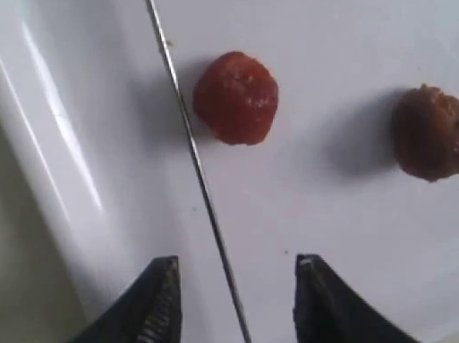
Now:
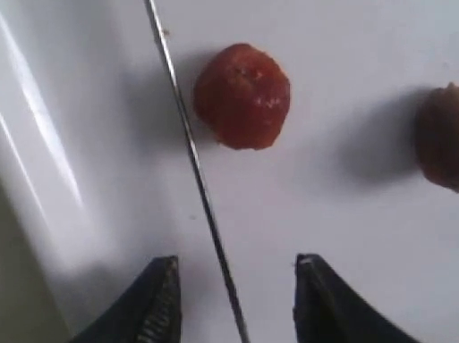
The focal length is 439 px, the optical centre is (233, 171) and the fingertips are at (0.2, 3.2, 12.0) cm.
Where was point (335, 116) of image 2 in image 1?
[321, 115]
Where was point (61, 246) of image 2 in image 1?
[80, 239]
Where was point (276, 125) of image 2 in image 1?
[266, 122]
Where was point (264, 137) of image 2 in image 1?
[256, 133]
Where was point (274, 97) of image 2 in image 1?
[263, 98]
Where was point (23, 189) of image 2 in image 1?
[47, 188]
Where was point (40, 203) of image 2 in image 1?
[62, 198]
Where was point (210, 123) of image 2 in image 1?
[208, 122]
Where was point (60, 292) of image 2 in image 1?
[80, 281]
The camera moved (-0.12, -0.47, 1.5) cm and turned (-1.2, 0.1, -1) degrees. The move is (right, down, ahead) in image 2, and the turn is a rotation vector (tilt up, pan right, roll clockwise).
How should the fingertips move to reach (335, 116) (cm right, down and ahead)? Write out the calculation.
Same point in image 1: (321, 115)
Lens distortion: small, but there's too little parallax to triangulate reliably
Depth ≈ 13.1 cm
Right of the camera = (x - centre x) × depth / focal length = (335 - 233) × 13.1 / 439 = 3.0 cm
Down from the camera = (y - centre y) × depth / focal length = (116 - 171) × 13.1 / 439 = -1.6 cm
From the fingertips = (right, down, depth) - fingertips = (3.0, -1.6, 13.1) - (0.2, 3.2, 12.0) = (2.8, -4.8, 1.1) cm
Between the fingers? no
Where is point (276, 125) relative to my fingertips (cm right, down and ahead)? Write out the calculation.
Same point in image 1: (266, 122)
Lens distortion: small
Without the rotation = (266, 122) rotated by (1.2, -0.1, 1) degrees = (266, 113)
Shift in y = 113 - 125 = -12 px
Pixels from centre = 113 - 171 = -58 px
Depth = (focal length × move down - pixels from centre × move ahead) / shift = (439 × (-0.47) - (-58) × 1.5) / (-12) = (-206.33 - (-87)) / (-12) = -119.33 / (-12) = 9.9 cm
Right of the camera = (x - centre x) × depth / focal length = (276 - 233) × 9.9 / 439 = 1.0 cm
Down from the camera = (y - centre y) × depth / focal length = (125 - 171) × 9.9 / 439 = -1.0 cm
From the fingertips = (right, down, depth) - fingertips = (1.0, -1.0, 9.9) - (0.2, 3.2, 12.0) = (0.8, -4.2, -2.1) cm
Between the fingers? no
